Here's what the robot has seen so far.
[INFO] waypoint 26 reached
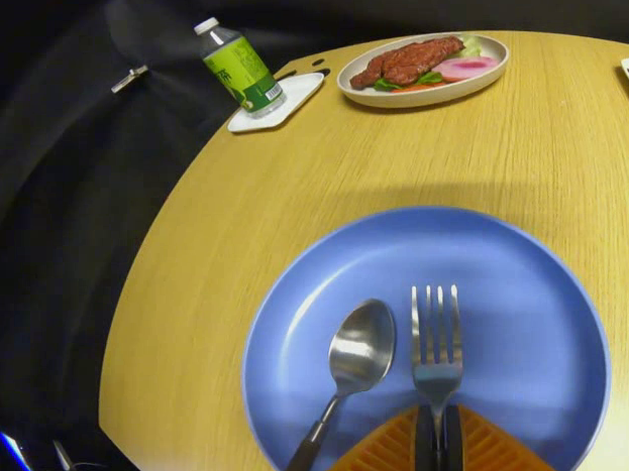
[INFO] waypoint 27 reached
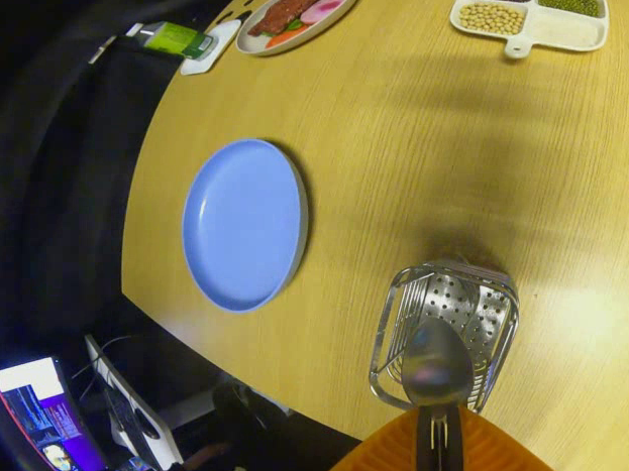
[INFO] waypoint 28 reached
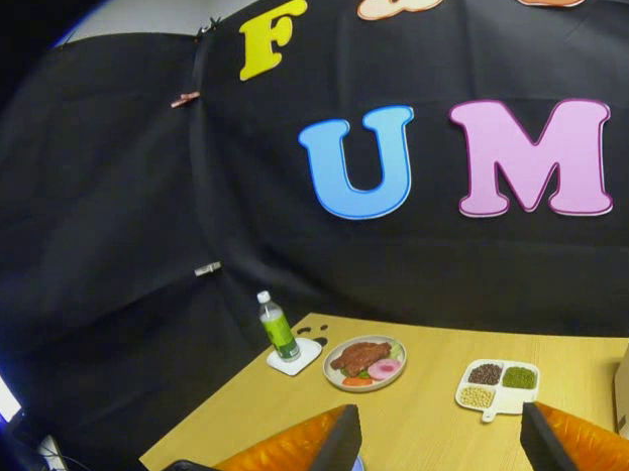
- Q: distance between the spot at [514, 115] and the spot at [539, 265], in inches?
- About 15.9 inches.
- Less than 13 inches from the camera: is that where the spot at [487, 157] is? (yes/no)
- no
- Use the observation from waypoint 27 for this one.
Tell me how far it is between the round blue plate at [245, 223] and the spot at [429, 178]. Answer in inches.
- Looks like 8.7 inches.
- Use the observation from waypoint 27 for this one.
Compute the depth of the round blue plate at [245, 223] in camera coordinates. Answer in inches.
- 15.4 inches.
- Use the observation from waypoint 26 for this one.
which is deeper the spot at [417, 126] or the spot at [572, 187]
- The spot at [417, 126] is more distant.
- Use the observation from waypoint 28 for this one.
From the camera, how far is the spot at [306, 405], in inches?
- Depth: 25.1 inches.
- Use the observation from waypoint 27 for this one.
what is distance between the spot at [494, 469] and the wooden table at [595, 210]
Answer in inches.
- About 9.0 inches apart.
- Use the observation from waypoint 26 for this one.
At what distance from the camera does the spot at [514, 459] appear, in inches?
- Somewhere near 2.6 inches.
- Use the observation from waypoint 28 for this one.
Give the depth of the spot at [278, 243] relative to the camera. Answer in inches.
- The spot at [278, 243] sits about 43.6 inches away.
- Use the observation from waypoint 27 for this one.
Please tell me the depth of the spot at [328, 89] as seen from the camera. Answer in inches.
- It's about 13.5 inches away.
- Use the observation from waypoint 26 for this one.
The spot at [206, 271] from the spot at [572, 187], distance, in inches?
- Roughly 13.1 inches in a straight line.
